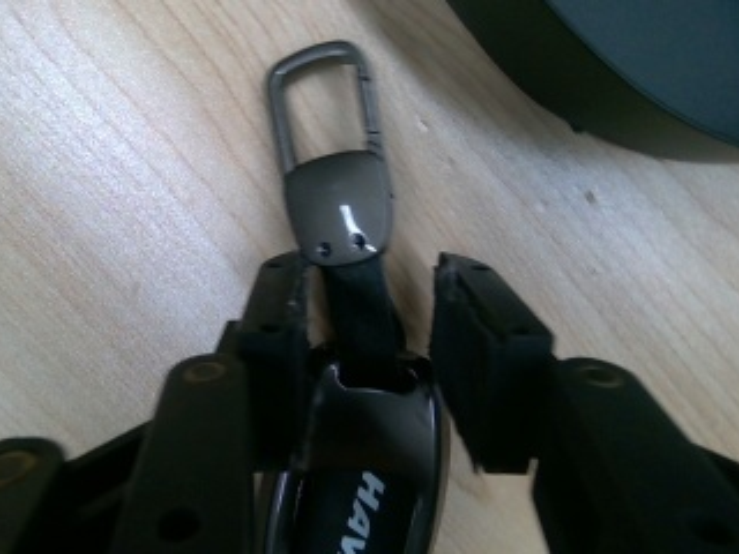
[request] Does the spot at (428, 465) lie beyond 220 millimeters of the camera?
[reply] nope
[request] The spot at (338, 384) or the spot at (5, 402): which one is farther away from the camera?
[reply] the spot at (5, 402)
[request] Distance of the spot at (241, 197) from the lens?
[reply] approximately 106 millimeters
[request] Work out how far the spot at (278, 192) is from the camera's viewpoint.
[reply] approximately 107 millimeters
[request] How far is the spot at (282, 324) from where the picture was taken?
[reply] approximately 71 millimeters
